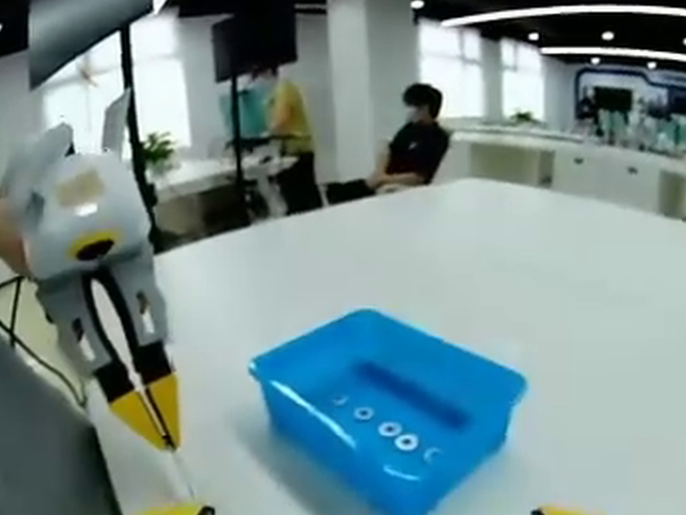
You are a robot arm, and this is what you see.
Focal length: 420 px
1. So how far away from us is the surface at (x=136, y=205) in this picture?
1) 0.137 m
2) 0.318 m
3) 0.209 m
3
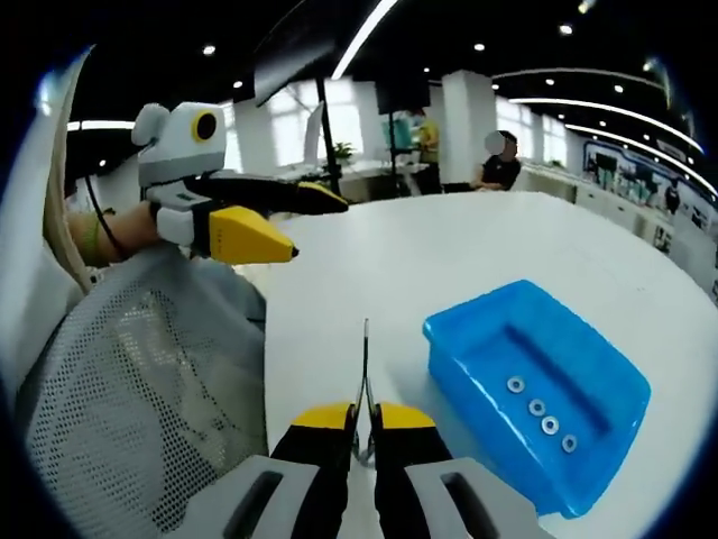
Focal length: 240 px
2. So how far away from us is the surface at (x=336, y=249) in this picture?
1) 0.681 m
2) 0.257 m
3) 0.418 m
3
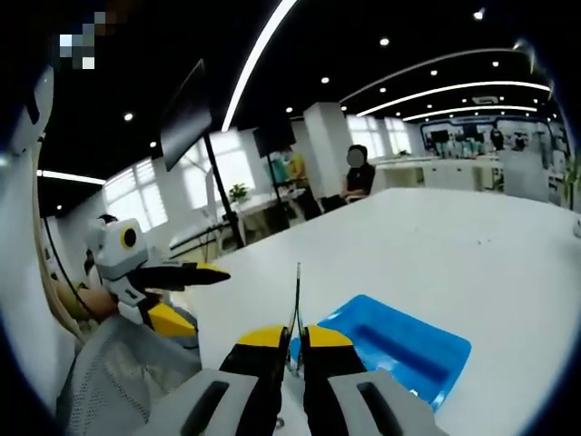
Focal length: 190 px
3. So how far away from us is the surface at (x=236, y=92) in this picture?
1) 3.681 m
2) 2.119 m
2
